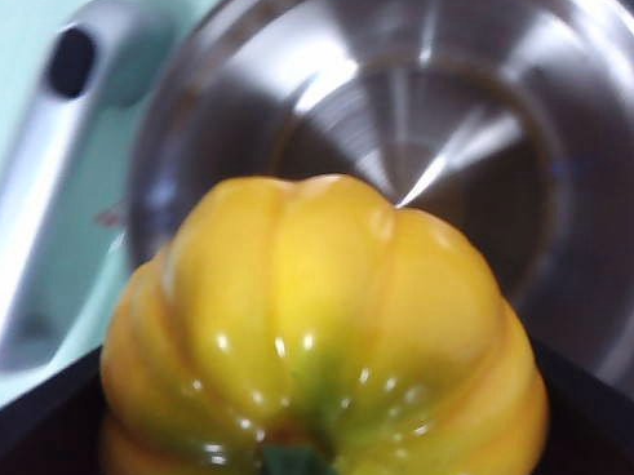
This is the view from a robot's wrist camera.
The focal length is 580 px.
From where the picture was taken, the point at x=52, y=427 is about 9.0 cm away.
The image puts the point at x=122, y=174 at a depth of 22.3 cm.
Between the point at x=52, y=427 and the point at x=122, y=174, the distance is 14.8 cm.
